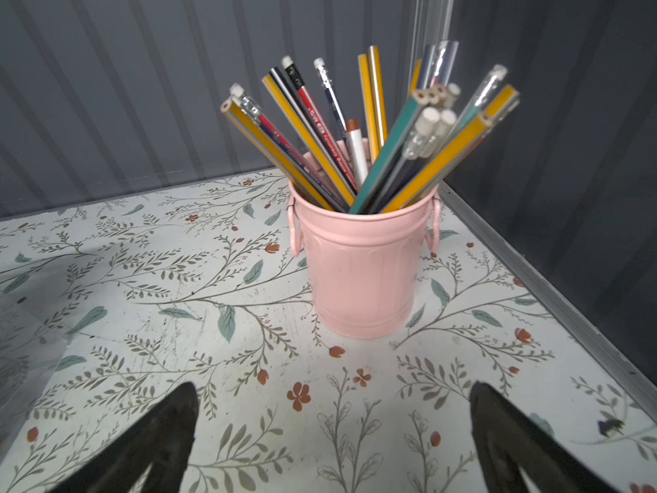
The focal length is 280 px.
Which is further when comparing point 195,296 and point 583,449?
point 195,296

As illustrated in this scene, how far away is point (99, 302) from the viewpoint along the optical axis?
0.271 metres

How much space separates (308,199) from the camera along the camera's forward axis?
7.16 inches

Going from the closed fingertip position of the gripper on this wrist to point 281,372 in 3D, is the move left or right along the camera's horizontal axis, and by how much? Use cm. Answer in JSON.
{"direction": "left", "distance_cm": 3.7}

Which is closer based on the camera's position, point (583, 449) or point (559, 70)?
point (583, 449)

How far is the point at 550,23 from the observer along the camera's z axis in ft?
0.775

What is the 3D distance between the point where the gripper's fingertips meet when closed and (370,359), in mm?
122

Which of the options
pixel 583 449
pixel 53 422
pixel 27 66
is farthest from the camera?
pixel 27 66

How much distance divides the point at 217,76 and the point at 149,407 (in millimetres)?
369

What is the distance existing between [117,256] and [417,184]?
0.337 meters

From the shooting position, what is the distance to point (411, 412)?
7.20 inches

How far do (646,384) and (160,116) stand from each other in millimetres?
574

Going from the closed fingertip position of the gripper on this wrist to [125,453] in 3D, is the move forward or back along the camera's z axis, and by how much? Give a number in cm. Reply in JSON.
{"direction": "back", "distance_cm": 3.0}

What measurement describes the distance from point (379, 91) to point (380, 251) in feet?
0.368

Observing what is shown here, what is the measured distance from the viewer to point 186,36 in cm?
34.4

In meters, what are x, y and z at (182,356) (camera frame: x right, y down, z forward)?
(-0.116, 0.082, 0.225)

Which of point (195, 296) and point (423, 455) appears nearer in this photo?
point (423, 455)

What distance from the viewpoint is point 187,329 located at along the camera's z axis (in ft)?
0.796

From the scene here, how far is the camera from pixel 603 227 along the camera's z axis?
0.752 ft

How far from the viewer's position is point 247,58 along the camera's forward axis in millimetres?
372

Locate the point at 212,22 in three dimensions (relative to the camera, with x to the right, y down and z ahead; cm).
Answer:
(-14.4, -26.0, 34.1)

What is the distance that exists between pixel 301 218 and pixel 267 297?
11.3cm

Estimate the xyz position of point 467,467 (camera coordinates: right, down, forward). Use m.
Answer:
(0.081, 0.120, 0.161)

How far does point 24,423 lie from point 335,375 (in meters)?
0.218

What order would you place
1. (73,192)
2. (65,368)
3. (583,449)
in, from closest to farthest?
(583,449) → (65,368) → (73,192)

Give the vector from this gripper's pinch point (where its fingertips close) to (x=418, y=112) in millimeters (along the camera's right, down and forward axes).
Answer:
(31, -93, 2)

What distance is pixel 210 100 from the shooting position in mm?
393
